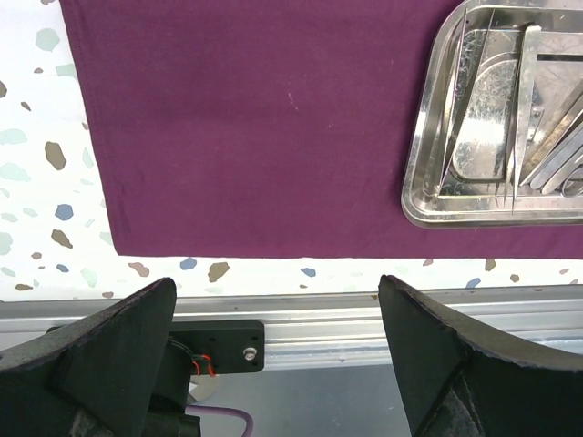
[INFO] the point at column 178, row 35 z-depth: 20.6 cm
[INFO] the point at column 145, row 309 camera distance: 11.6 cm
[INFO] range to the point at column 83, row 266: 29.1 cm
[INFO] the point at column 499, row 147 observed depth: 26.3 cm
[INFO] the point at column 178, row 35–the point at column 415, row 232 distance: 22.8 cm
[INFO] the point at column 445, row 259 → the point at column 499, row 147 length: 11.0 cm
[INFO] spatial distance the point at column 83, row 266 to the point at column 455, row 289: 33.9 cm
